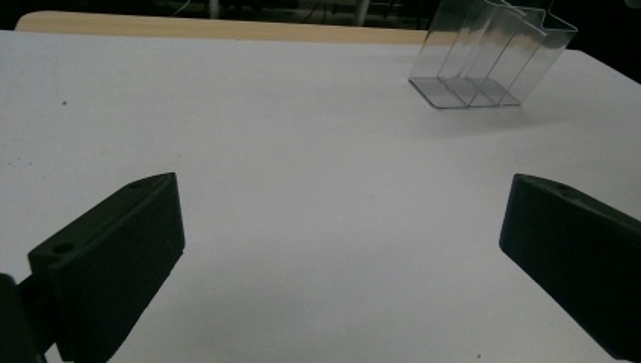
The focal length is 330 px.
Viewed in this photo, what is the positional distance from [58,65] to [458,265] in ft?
1.098

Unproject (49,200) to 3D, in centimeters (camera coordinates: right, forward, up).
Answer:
(-15.1, 18.1, -1.0)

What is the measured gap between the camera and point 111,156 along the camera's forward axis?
0.691ft

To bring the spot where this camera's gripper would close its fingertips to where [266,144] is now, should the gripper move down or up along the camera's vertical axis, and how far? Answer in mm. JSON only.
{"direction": "up", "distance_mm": 30}

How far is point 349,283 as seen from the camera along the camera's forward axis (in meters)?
0.183

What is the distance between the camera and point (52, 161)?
0.654ft

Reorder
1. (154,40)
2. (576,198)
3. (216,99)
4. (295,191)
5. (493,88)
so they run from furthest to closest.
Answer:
(493,88)
(154,40)
(216,99)
(295,191)
(576,198)

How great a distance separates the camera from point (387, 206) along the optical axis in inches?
8.95

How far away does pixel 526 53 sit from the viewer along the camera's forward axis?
31.5cm

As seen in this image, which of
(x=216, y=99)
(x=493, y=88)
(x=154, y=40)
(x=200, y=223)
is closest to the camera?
(x=200, y=223)

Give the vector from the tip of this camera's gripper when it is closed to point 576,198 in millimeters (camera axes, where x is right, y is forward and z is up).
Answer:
(50, -36, -2)

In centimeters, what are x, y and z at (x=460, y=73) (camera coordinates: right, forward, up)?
(14.6, 34.1, 11.3)

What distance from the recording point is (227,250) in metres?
0.182

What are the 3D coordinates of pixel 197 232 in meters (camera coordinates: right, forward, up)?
(-0.070, 0.186, -0.029)

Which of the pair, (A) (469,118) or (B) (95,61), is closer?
(B) (95,61)

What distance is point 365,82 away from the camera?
1.116ft

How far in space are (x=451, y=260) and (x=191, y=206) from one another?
16.4cm

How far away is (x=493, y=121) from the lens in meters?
0.337

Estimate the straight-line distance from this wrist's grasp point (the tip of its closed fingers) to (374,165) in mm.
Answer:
147

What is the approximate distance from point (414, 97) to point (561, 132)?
0.166 meters

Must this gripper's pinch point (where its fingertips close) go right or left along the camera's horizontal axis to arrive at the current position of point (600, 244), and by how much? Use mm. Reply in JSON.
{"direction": "right", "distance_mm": 49}

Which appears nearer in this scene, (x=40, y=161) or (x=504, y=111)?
(x=40, y=161)

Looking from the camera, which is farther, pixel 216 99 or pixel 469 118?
pixel 469 118

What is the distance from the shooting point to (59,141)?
21.1 centimetres

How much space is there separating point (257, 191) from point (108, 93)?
0.148m

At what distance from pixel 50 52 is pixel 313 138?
0.755 feet

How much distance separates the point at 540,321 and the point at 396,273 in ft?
0.287
